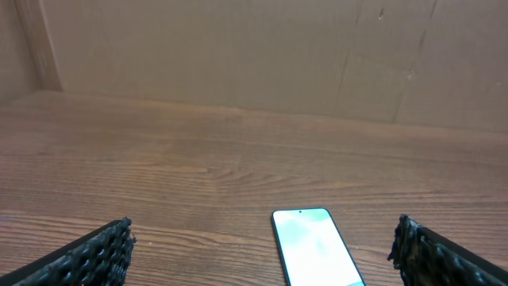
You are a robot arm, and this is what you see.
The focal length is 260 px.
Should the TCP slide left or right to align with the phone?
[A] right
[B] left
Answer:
[A]
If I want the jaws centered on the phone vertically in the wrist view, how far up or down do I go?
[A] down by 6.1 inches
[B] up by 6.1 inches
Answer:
[A]
